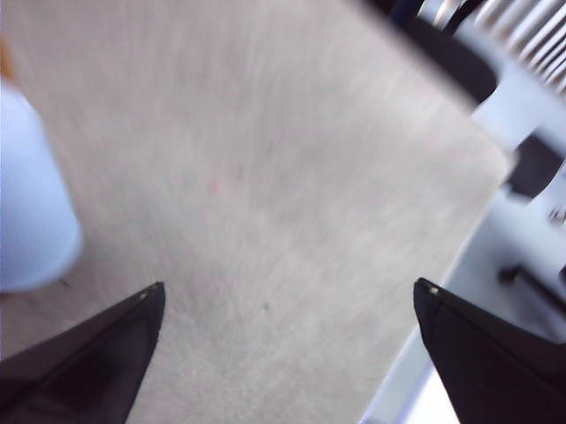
the pale blue cup @ 32,203 depth along approach from the fingertips - 4in
the pale blue cup @ 32,203 offset left or right of the fingertips - 6in to the left
